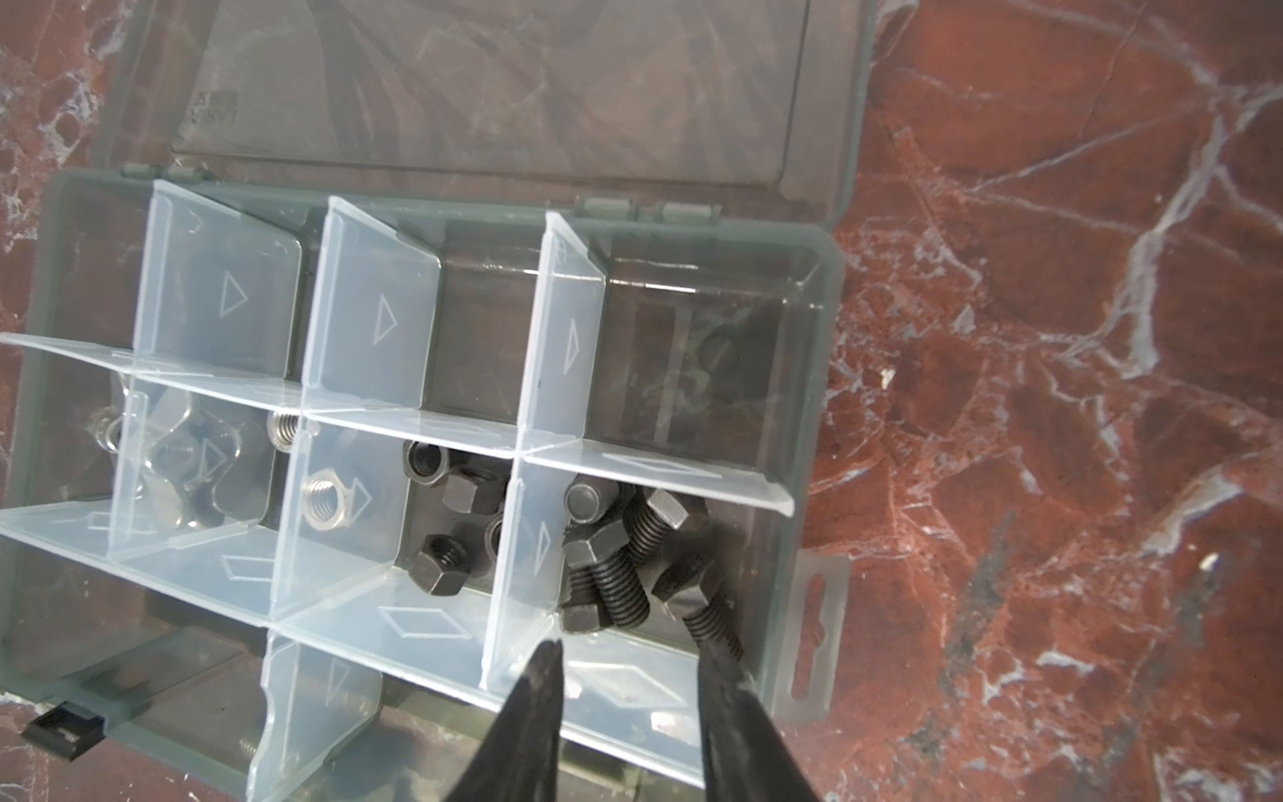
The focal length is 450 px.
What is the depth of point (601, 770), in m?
0.176
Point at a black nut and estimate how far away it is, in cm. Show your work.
Pixel: (443, 563)
Endpoints: (419, 551), (465, 581)
Apparent size = √((465 - 419)² + (581 - 551)²) = 55 px
True size ≈ 2.0 cm
Depth = focal length · true size / apparent size = 450 · 2.0 / 55 = 16.4 cm
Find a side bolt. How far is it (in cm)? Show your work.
Pixel: (595, 549)
Endpoints: (589, 525), (622, 628)
Apparent size = √((622 - 589)² + (628 - 525)²) = 108 px
True size ≈ 3.6 cm
Depth = focal length · true size / apparent size = 450 · 3.6 / 108 = 15.0 cm
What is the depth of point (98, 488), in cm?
20.5
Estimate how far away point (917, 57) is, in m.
0.154
